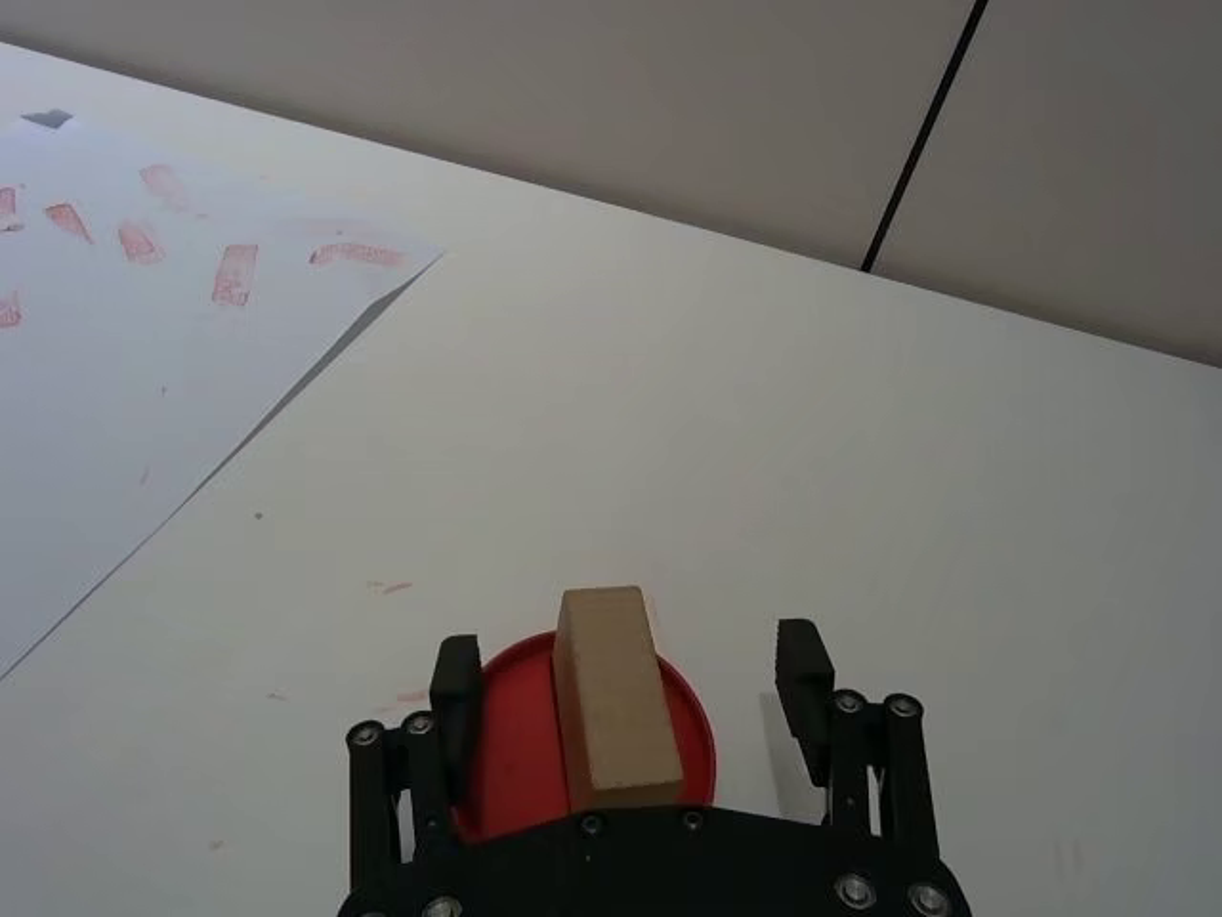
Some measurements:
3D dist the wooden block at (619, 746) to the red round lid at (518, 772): 3.6 cm
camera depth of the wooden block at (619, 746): 14.0 cm
